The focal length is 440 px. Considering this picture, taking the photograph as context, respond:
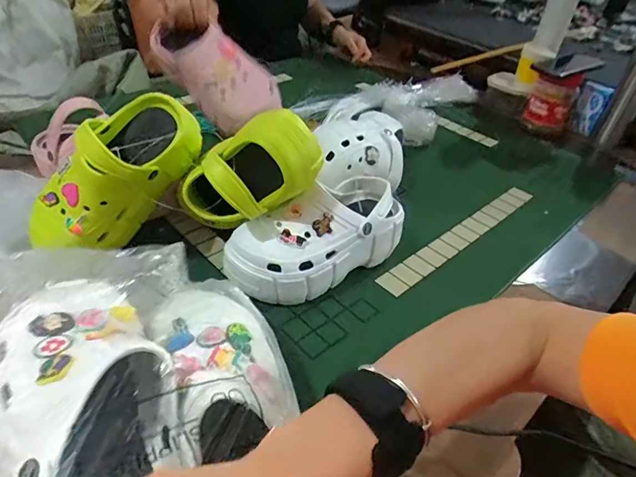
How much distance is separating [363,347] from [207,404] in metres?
0.250

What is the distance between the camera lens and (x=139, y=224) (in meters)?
0.583

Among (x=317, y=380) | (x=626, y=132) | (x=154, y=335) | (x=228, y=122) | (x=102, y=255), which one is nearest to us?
(x=154, y=335)

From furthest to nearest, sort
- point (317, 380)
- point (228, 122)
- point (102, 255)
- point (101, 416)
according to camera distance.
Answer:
1. point (228, 122)
2. point (317, 380)
3. point (102, 255)
4. point (101, 416)

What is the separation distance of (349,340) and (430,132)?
640mm

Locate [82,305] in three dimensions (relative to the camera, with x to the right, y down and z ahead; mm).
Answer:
(-186, 53, 348)

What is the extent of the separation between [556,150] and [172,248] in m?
0.995

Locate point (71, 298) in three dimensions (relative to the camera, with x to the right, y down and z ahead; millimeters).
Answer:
(-196, 48, 350)

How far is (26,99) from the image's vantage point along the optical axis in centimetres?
228.8

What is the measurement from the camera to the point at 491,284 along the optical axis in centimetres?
87.7

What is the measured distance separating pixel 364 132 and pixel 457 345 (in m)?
0.517

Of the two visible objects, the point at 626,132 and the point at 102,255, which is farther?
the point at 626,132

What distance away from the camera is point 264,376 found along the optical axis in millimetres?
351

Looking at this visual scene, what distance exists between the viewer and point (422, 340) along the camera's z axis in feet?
0.973

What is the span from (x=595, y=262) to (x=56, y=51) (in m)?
2.625

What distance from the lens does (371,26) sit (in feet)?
7.691

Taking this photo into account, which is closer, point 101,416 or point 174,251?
point 101,416

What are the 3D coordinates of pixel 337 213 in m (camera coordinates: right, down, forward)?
(0.024, -0.030, 0.541)

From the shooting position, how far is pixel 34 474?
24.1 centimetres

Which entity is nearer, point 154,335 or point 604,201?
point 154,335

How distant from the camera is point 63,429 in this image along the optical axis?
257 millimetres

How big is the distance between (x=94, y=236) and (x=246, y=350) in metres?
0.283

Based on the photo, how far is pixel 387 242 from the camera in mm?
610
